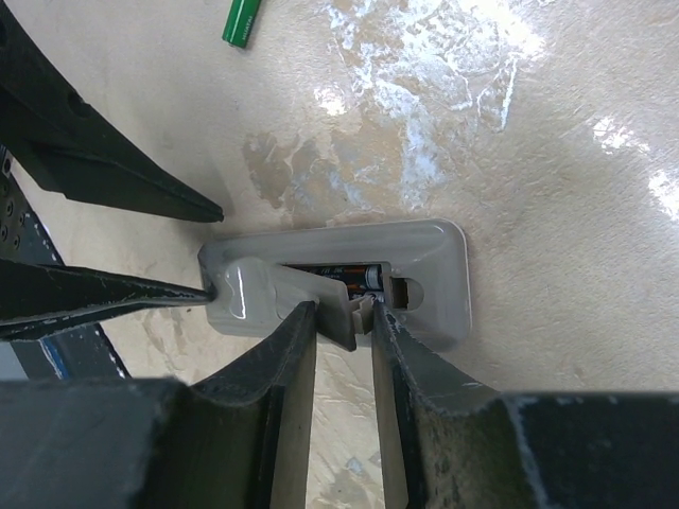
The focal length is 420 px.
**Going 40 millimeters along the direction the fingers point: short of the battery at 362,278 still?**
no

